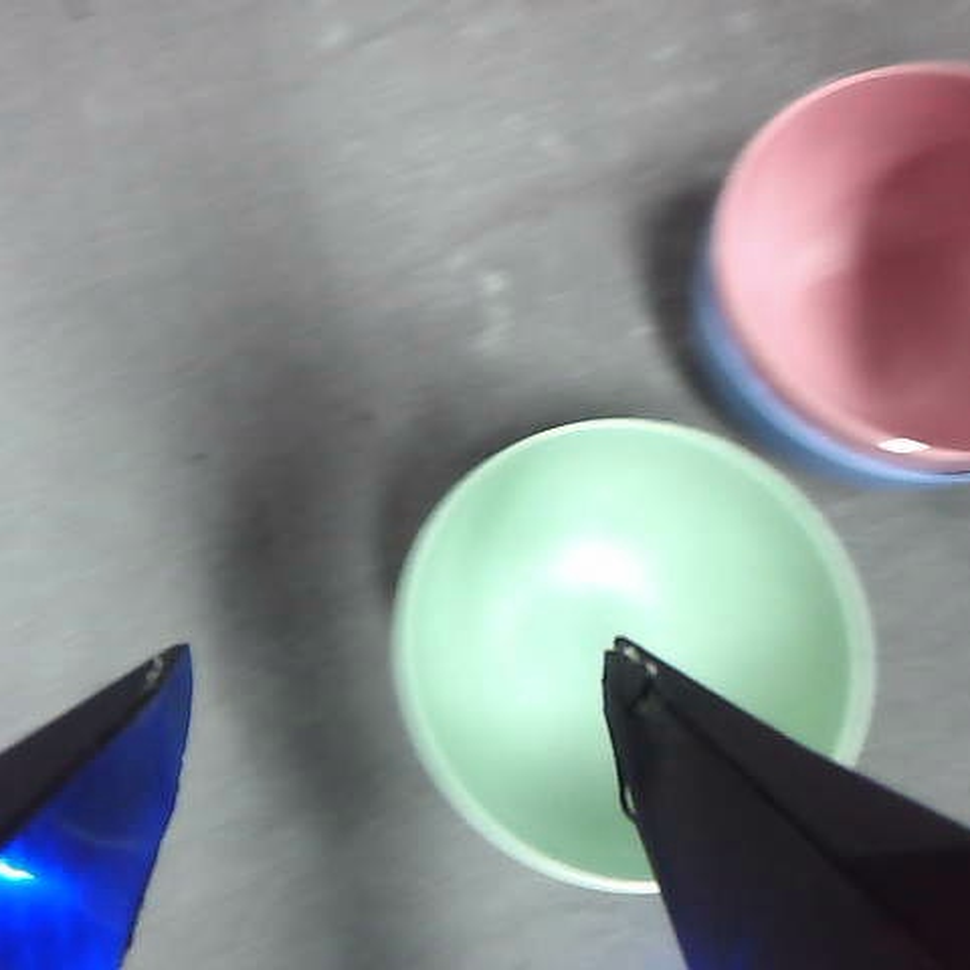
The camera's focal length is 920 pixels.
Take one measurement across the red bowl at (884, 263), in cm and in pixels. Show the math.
Actual span ≈ 14.7 cm
Edge pixels: (861, 73), (861, 477)
Span in the image = 477 - 73 = 404 px
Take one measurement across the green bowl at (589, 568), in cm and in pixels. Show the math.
Actual span ≈ 15.6 cm
Edge pixels: (425, 768), (823, 516)
Span in the image = √((823 - 425)² + (768 - 516)²) = 471 px
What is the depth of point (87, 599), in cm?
38.5
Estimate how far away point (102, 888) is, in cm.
10.0
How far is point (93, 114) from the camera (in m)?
0.456
